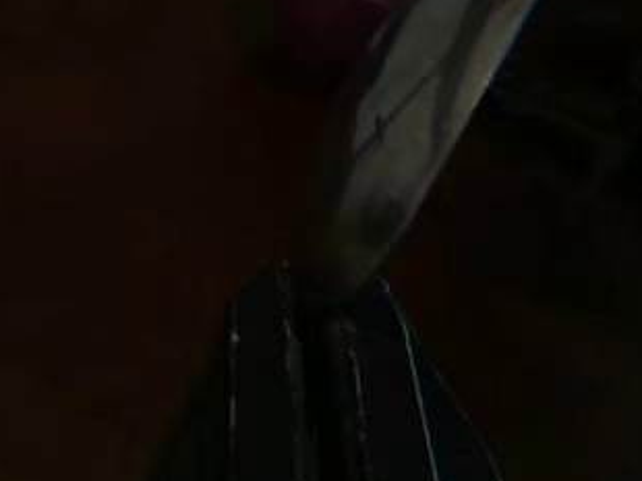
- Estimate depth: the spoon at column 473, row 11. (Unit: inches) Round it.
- Around 3 inches.
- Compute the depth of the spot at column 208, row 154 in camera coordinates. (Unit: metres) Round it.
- About 0.34 metres.
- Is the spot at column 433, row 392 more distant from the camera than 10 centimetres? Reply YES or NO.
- NO
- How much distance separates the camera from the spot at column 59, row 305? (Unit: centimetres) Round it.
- About 26 centimetres from the camera.
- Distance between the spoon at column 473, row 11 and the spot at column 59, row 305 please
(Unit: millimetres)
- Somewhere around 214 millimetres.
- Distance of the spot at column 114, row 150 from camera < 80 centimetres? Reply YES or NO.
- YES
